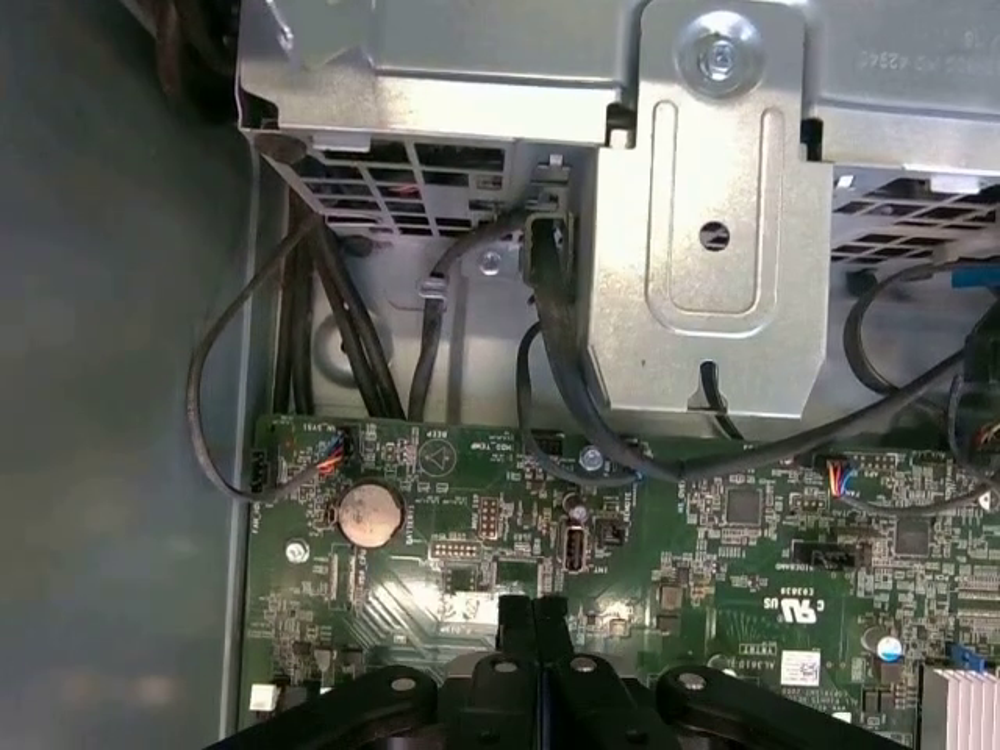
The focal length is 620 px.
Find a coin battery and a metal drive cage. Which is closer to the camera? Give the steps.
Coin battery: at (371, 510), depth ≈ 19.6 cm
Metal drive cage: at (703, 205), depth ≈ 12.4 cm
Depths: 12.4 < 19.6
Closer to the camera: metal drive cage
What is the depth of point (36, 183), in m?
0.096
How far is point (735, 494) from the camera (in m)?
0.205
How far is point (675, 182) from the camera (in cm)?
12.4
